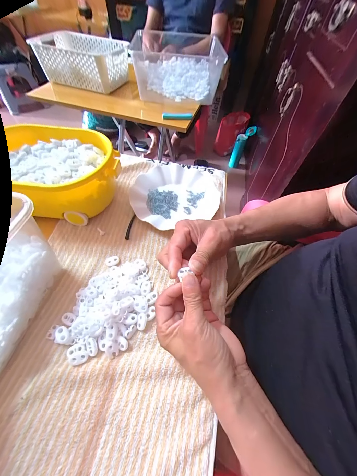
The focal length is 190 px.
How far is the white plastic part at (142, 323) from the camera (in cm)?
26.9
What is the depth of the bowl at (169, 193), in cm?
41.1
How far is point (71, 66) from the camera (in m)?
0.662
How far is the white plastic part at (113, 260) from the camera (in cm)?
31.9
